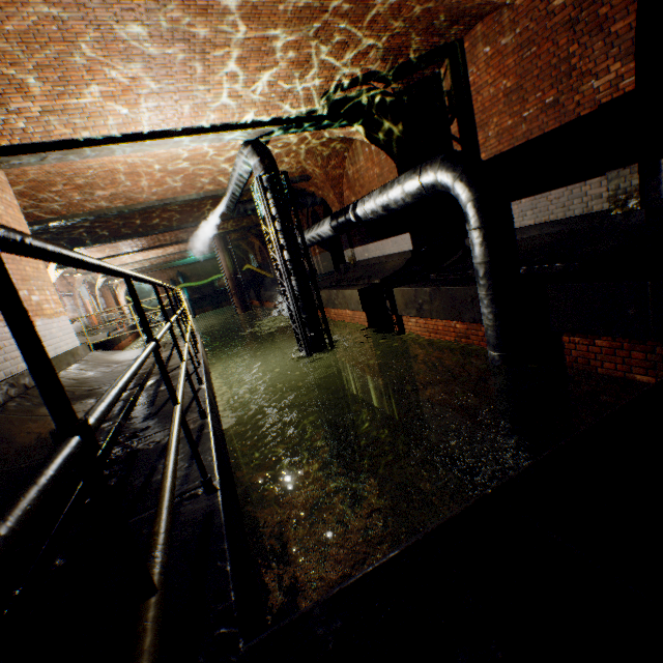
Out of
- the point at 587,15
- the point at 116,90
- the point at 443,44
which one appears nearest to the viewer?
the point at 587,15

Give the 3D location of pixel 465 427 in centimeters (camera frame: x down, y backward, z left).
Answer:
(215, -743, -301)

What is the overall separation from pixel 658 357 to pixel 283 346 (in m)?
21.0

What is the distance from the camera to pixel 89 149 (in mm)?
6465

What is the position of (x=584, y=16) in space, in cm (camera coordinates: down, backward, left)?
(-456, -479, -366)

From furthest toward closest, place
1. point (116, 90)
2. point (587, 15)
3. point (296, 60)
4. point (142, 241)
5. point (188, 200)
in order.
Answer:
point (142, 241) → point (188, 200) → point (296, 60) → point (116, 90) → point (587, 15)

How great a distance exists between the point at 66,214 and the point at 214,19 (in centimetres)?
864

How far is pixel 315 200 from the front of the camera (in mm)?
15992

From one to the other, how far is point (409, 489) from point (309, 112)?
9455mm

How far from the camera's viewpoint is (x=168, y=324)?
268 centimetres

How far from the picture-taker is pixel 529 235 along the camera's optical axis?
6.94 meters

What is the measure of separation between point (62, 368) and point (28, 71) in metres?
4.51

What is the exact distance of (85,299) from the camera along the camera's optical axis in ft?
82.5

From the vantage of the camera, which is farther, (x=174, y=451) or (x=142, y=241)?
(x=142, y=241)

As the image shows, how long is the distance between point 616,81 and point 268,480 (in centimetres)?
1121

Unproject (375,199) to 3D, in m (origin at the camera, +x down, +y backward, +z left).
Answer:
(-2.79, -7.00, -0.93)

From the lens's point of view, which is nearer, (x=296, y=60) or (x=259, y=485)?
(x=296, y=60)

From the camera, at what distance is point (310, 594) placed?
238 inches

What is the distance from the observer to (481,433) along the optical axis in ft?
23.0

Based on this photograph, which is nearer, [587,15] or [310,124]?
[587,15]

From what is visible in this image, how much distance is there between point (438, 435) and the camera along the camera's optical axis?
8.57 meters

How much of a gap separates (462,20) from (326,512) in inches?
437

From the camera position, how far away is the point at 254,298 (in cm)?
2775
